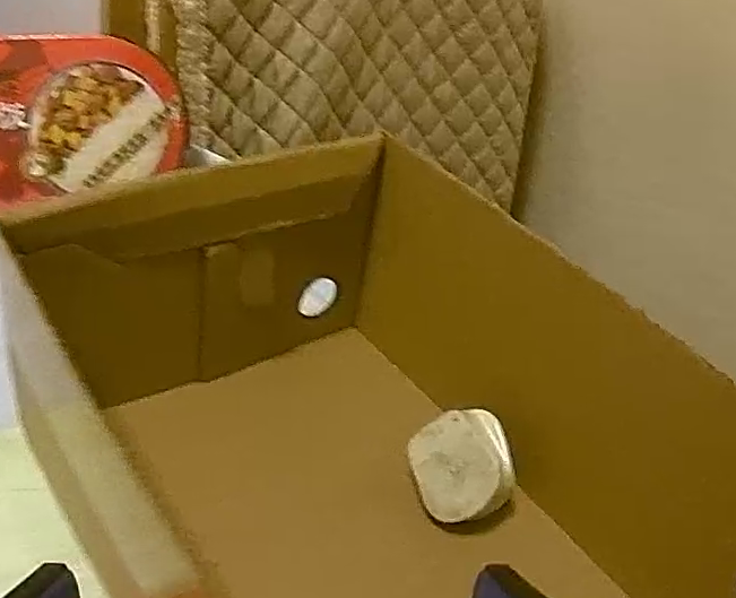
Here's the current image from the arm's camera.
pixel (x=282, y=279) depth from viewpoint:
448 mm
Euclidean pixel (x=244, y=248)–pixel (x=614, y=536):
226 mm
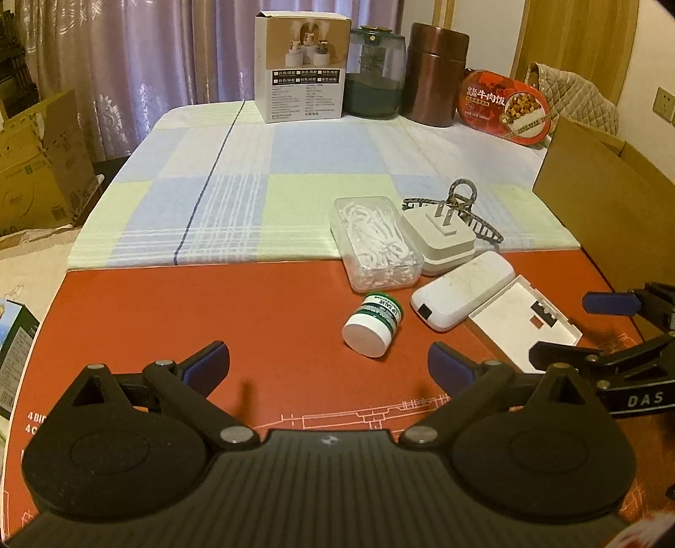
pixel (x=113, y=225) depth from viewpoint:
274 mm
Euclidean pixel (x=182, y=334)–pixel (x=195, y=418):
154 mm
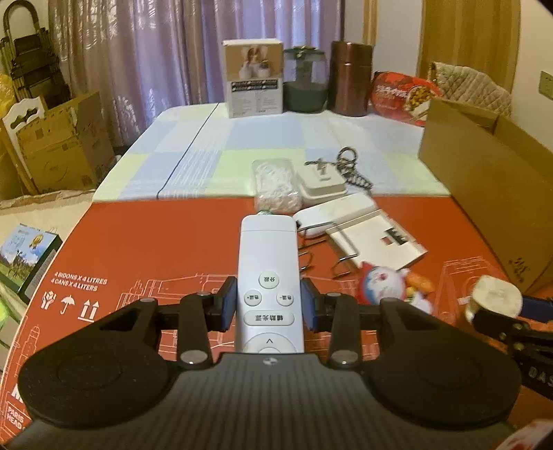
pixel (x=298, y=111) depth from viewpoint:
593 mm
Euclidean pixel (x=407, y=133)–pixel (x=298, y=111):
271 mm
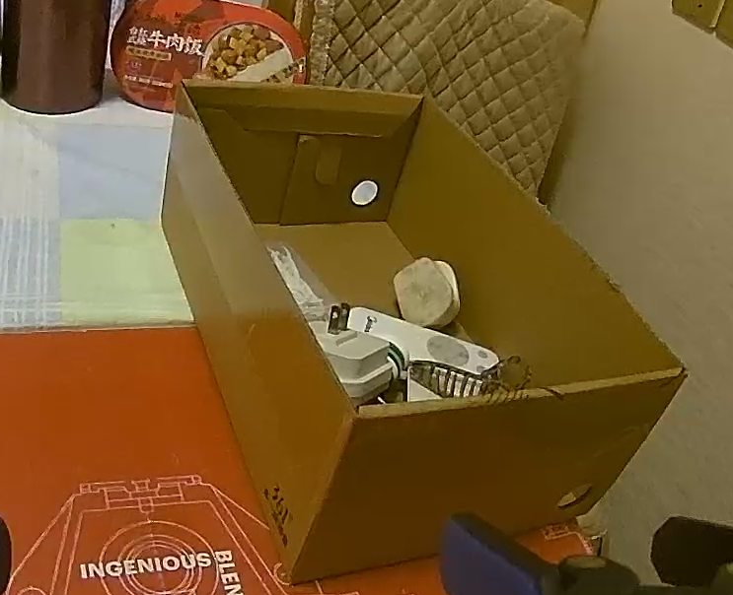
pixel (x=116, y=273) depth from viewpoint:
514 mm
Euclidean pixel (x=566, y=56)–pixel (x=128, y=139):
607 mm
